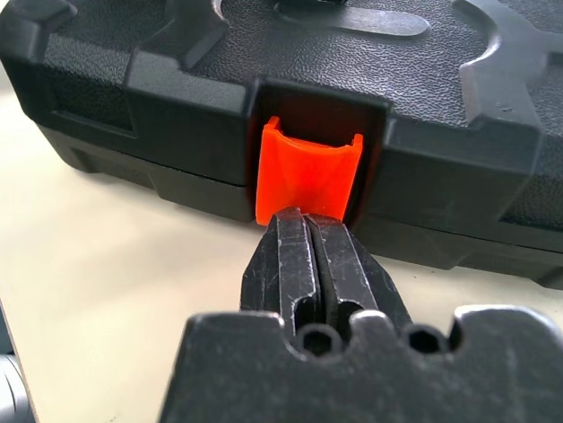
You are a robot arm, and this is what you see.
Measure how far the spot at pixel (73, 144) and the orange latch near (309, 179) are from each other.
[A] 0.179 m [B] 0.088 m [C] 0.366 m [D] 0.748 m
B
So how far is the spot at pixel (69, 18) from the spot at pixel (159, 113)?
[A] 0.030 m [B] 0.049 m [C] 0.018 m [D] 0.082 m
B
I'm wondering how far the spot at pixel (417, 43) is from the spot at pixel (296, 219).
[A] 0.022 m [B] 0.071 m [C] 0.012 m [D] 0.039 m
B
